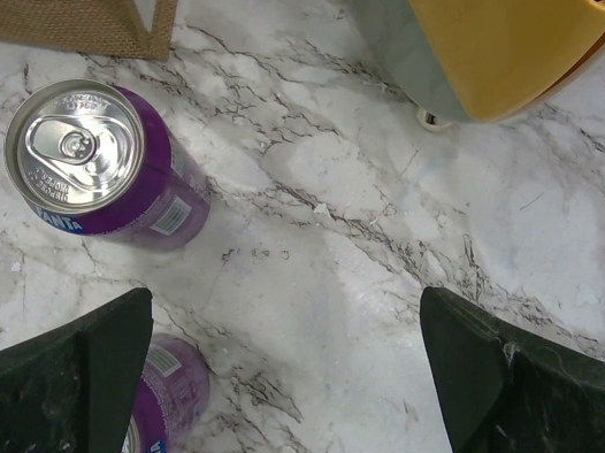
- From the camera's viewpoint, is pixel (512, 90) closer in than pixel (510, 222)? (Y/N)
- Y.
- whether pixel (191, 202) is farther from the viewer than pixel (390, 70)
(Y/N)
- N.
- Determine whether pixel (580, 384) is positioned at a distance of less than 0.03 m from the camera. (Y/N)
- N.
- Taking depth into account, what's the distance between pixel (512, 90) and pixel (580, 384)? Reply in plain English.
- ~0.131 m
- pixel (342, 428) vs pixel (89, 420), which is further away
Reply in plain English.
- Pixel (342, 428) is farther.
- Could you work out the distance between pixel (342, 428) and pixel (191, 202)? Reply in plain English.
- Roughly 0.162 m in a straight line.
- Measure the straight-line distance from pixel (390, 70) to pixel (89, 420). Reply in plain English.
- They're about 0.239 m apart.
